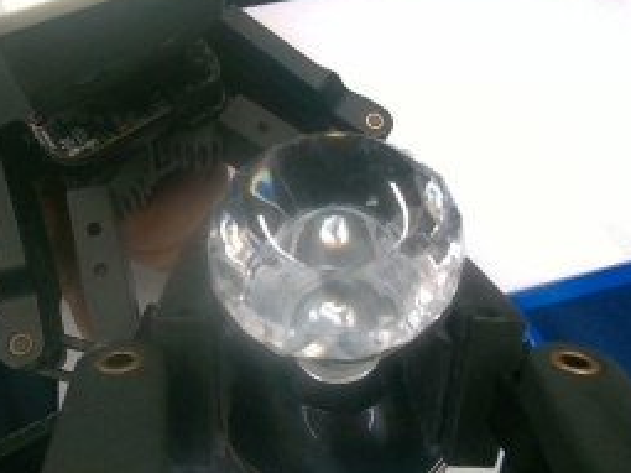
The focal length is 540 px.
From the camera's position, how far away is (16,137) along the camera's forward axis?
0.123 m

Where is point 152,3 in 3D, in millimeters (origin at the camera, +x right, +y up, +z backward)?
(-33, 46, -106)

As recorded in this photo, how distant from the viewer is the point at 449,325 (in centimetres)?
7.8

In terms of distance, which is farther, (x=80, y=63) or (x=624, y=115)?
(x=624, y=115)

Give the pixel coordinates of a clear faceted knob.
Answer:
(335, 241)

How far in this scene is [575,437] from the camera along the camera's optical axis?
0.189ft

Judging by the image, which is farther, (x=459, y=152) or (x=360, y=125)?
(x=459, y=152)

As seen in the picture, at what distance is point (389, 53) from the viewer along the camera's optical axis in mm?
386

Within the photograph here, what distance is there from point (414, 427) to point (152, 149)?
3.59 inches

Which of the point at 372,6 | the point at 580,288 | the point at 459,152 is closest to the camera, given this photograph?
the point at 580,288

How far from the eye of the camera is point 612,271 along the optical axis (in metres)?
0.236

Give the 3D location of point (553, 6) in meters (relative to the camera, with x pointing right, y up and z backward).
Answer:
(0.178, 0.173, -0.428)

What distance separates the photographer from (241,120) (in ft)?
0.449

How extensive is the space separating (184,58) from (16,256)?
60 millimetres

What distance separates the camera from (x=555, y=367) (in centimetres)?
6.8

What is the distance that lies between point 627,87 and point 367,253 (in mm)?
354

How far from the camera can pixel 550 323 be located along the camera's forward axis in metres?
0.220
